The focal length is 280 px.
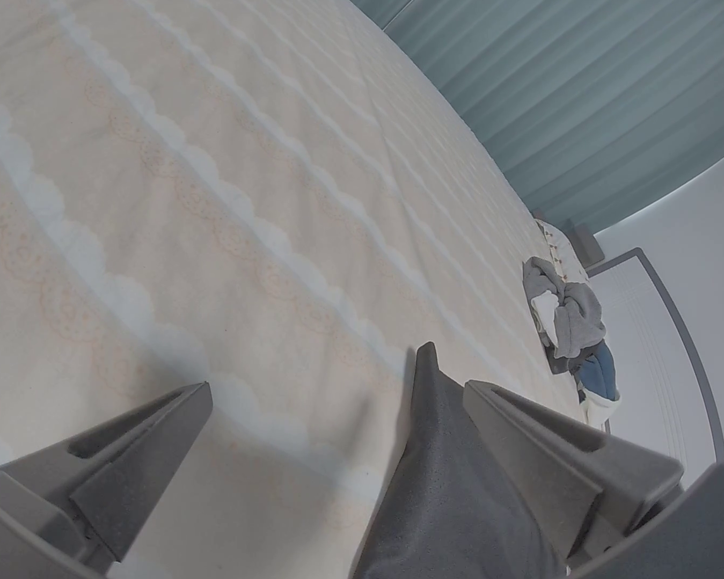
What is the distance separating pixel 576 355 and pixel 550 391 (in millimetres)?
88

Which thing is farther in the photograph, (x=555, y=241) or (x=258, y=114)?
(x=555, y=241)

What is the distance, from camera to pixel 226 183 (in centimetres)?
13.4

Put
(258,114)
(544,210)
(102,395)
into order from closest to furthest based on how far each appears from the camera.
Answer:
(102,395), (258,114), (544,210)

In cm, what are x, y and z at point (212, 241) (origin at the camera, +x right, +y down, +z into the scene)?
(-7.0, -2.2, 11.9)

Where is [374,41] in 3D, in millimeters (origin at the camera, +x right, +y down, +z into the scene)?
(52, -674, 586)

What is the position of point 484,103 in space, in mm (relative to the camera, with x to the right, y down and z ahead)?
(651, -918, 1174)

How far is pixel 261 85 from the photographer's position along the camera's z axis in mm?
182

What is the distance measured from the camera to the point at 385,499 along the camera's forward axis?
5.18 inches

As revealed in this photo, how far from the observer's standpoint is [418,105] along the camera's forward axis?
1.708 ft

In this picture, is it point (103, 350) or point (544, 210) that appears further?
point (544, 210)

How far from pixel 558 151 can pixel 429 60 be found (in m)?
0.838

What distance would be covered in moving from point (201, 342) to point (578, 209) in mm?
1968

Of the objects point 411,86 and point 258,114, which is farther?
point 411,86

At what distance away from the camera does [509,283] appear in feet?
1.424

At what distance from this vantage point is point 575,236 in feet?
4.801

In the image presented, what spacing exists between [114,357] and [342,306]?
0.117 metres

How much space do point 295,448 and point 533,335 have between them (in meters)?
0.451

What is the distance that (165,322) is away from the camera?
0.093m

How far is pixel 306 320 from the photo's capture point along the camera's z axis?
143 mm

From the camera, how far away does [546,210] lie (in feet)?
4.888

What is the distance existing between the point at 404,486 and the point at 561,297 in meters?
0.541

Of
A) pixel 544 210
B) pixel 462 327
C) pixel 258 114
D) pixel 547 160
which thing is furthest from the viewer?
pixel 544 210
